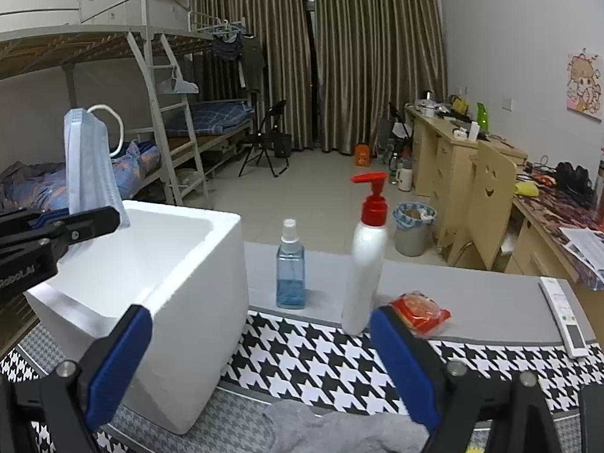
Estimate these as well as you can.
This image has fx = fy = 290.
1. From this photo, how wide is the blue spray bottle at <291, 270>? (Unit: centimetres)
3.6 cm
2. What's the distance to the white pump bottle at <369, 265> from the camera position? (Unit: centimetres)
28.3 cm
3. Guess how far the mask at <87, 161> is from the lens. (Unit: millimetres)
172 mm
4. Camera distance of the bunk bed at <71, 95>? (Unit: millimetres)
1975 mm
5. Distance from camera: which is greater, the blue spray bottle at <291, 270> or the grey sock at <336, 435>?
The blue spray bottle
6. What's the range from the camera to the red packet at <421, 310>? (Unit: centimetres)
32.6 cm
